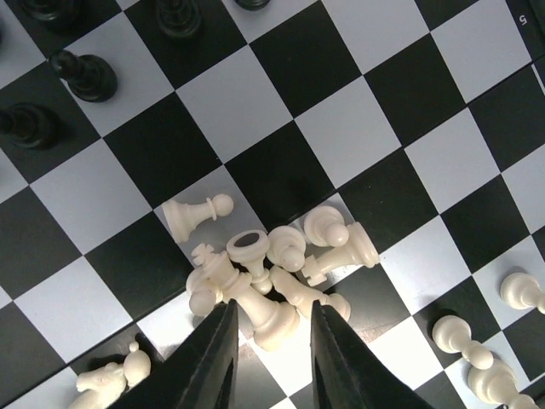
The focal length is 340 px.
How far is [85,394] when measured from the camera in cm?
12.4

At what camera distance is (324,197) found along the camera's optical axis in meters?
0.131

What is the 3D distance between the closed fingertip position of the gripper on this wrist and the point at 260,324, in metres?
0.026

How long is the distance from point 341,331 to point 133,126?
0.324 ft

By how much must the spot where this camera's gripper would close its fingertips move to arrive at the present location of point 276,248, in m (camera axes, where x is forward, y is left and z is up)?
(0.026, 0.000, 0.018)

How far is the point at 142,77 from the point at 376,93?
0.087m

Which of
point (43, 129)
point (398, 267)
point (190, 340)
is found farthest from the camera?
point (398, 267)

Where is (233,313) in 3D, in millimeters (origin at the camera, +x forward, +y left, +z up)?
(85, 10, -27)

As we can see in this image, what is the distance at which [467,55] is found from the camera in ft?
0.428

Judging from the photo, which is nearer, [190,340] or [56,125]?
[190,340]

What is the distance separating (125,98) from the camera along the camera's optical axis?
119 millimetres

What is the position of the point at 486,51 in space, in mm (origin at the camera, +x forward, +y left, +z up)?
(131, -84, 62)

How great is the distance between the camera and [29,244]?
0.401 ft

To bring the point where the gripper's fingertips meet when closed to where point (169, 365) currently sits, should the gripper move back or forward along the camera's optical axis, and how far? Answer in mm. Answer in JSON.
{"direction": "back", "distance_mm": 37}

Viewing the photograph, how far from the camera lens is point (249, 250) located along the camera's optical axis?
0.116m

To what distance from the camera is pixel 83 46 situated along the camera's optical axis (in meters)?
0.115

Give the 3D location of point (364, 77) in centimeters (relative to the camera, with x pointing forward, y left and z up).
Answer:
(12.7, -3.4, 5.0)

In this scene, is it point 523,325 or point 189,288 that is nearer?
point 189,288

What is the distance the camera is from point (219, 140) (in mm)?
124

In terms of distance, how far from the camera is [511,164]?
0.453ft

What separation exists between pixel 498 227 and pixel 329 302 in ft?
0.267

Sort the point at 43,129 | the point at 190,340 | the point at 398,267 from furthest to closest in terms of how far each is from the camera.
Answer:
the point at 398,267, the point at 43,129, the point at 190,340

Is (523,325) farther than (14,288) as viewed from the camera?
Yes

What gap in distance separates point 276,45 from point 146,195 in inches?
2.88

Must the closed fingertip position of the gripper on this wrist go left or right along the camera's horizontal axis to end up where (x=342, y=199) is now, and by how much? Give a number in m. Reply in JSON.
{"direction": "right", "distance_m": 0.026}

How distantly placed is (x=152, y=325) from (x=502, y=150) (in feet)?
0.521
